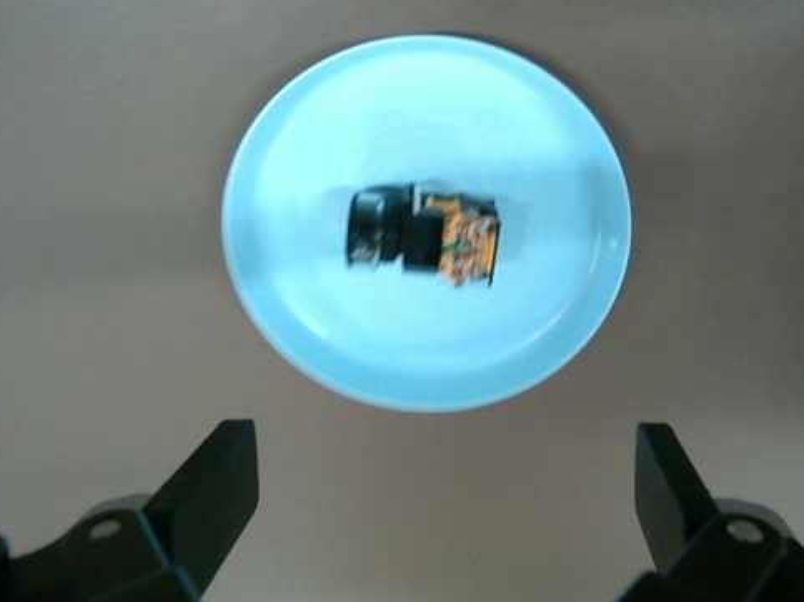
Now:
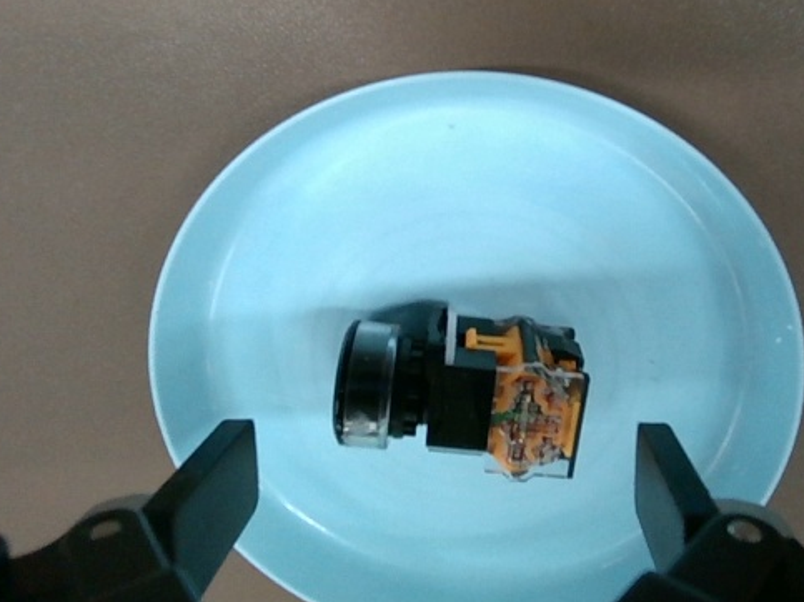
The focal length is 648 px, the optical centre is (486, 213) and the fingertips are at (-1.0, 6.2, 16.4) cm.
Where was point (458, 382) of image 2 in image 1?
[421, 225]
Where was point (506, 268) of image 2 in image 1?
[452, 160]
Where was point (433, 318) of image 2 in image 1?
[406, 188]
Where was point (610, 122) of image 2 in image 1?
[515, 68]
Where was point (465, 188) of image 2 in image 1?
[425, 109]
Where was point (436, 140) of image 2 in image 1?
[406, 79]
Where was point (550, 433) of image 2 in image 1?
[477, 257]
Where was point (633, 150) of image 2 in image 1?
[531, 86]
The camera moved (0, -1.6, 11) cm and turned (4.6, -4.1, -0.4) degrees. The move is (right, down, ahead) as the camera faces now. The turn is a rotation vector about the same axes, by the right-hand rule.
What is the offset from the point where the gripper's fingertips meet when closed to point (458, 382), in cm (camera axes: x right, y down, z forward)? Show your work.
Match in image 1: (421, 225)
Lens distortion: small
With the camera's turn undone = (421, 225) rotated by (-4.6, 4.1, 0.4) degrees = (467, 277)
Parallax in y = 277 − 382 = -105 px
Pixels from centre = 277 − 213 = 64 px
Depth = (focal length × move down − pixels from centre × move ahead) ÷ parallax = (648 × (-1.6) − 64 × 11) ÷ (-105) = (-1036.8 − 704) ÷ (-105) = -1740.8 ÷ (-105) = 16.6 cm
Right of the camera = (x − centre x) × depth ÷ focal length = (458 − 486) × 16.6 ÷ 648 = -0.7 cm
Down from the camera = (y − centre y) × depth ÷ focal length = (382 − 213) × 16.6 ÷ 648 = 4.3 cm
From the fingertips = (right, down, depth) − fingertips = (-0.7, 4.3, 16.6) − (-1.0, 6.2, 16.4) = (0.3, -1.9, 0.2) cm
Between the fingers? no
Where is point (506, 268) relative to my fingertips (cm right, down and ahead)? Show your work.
Match in image 1: (452, 160)
Lens distortion: small
With the camera's turn undone = (452, 160) rotated by (-4.6, 4.1, 0.4) degrees = (499, 212)
Parallax in y = 212 − 268 = -56 px
Pixels from centre = 212 − 213 = -1 px
Depth = (focal length × move down − pixels from centre × move ahead) ÷ parallax = (648 × (-1.6) − (-1) × 11) ÷ (-56) = (-1036.8 − (-11)) ÷ (-56) = -1025.8 ÷ (-56) = 18.3 cm
Right of the camera = (x − centre x) × depth ÷ focal length = (506 − 486) × 18.3 ÷ 648 = 0.6 cm
Down from the camera = (y − centre y) × depth ÷ focal length = (268 − 213) × 18.3 ÷ 648 = 1.6 cm
From the fingertips = (right, down, depth) − fingertips = (0.6, 1.6, 18.3) − (-1.0, 6.2, 16.4) = (1.6, -4.6, 1.9) cm
Between the fingers? no
